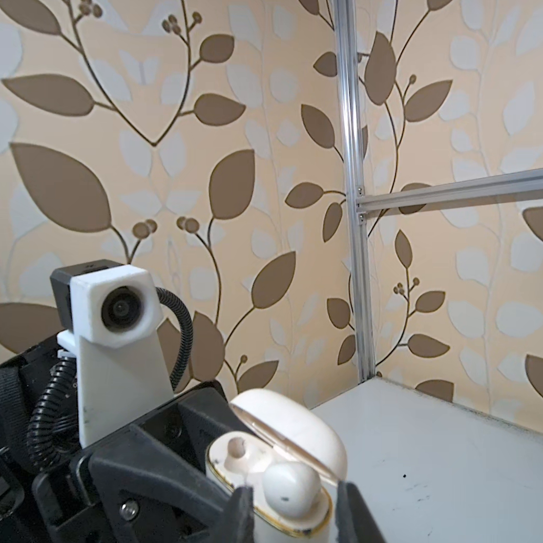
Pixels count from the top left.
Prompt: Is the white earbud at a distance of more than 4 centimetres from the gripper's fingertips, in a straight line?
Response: No.

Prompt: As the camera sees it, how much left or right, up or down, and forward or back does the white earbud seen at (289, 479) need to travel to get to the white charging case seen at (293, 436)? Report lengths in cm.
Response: 0.1 centimetres to the right, 0.9 centimetres up and 1.3 centimetres forward.

